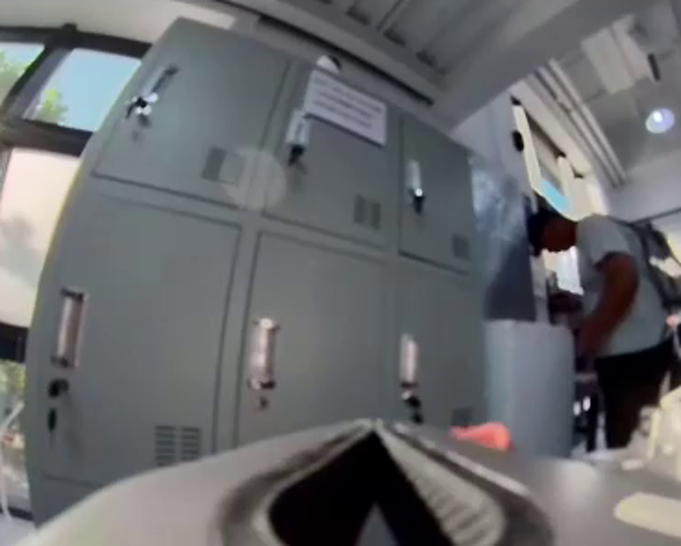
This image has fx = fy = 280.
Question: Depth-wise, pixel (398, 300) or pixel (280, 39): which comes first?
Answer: pixel (398, 300)

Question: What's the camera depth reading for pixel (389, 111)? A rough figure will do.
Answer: 27 in

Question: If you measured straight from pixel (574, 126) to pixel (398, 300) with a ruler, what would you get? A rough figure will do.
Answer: 225 in

